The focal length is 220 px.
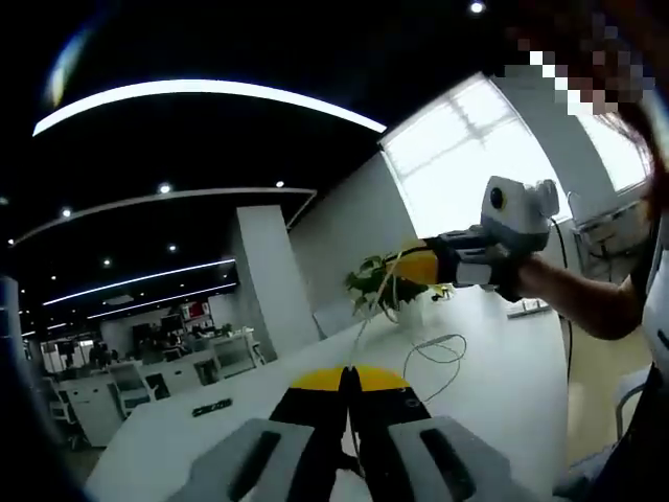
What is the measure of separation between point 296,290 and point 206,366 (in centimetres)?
167.6

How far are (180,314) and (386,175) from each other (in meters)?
5.010

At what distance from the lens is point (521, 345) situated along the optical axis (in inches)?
13.21

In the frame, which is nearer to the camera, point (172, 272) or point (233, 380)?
point (233, 380)

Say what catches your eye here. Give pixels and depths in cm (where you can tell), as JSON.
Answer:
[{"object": "thin white earphone cable", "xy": [369, 315]}, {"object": "potted green plant", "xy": [376, 284]}, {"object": "long white table", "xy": [209, 440]}, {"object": "Velcro strap", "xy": [212, 406], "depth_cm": 52.2}]

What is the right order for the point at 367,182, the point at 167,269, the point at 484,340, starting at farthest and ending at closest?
the point at 167,269, the point at 367,182, the point at 484,340

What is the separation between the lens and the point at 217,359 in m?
1.830

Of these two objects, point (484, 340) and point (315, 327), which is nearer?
point (484, 340)

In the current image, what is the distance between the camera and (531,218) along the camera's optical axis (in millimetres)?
145

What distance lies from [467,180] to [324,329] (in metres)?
1.980

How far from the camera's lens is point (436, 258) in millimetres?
183

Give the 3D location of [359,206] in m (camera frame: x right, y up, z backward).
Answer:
(0.201, 0.805, -2.995)

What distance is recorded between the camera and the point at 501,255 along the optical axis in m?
0.165

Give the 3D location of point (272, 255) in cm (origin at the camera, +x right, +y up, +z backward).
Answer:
(-103.9, 12.6, -305.5)

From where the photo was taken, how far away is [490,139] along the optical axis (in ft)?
5.212

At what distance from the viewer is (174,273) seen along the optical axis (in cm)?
404.5

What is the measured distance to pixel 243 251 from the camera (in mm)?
2883

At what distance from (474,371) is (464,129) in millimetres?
2391
